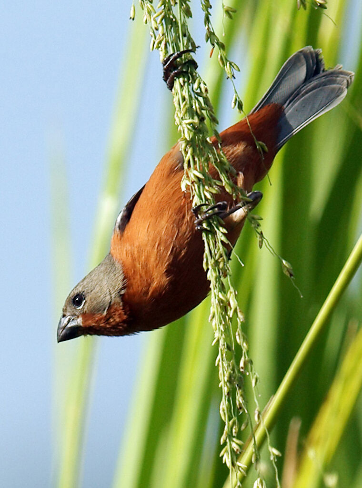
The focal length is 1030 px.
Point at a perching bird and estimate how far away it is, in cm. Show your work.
Position in the image: (167, 215)
Endpoints: (67, 339), (323, 63)
Size in the image = sqrt((323 - 67)^2 + (339 - 63)^2) = 376 px
True size: about 10.0 cm
Distance from the camera = focal length * true size / size in the image = 1030 * 10.0 / 376 = 27.4 cm
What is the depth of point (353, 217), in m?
0.253
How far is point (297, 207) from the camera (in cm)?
25.3
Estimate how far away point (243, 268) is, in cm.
26.1
